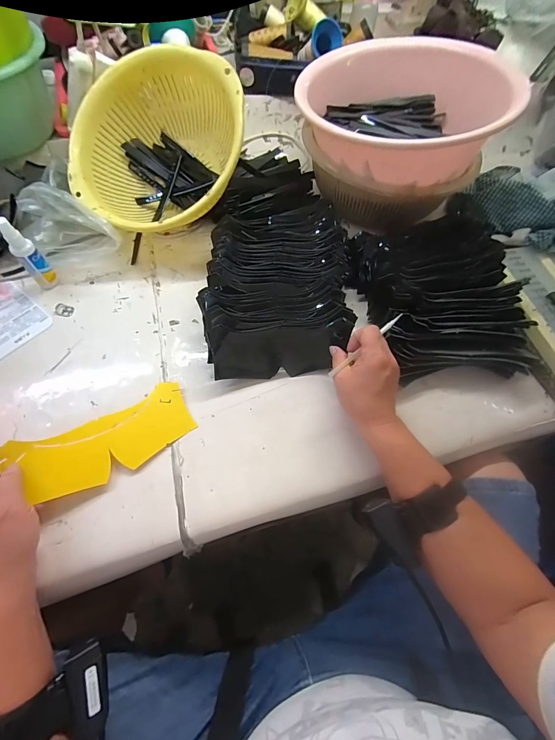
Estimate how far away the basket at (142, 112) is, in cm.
52.9
